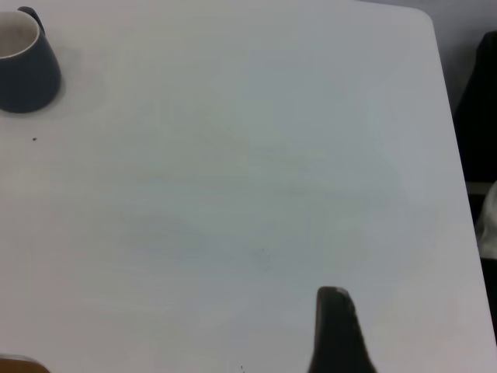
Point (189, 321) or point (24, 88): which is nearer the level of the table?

Point (189, 321)

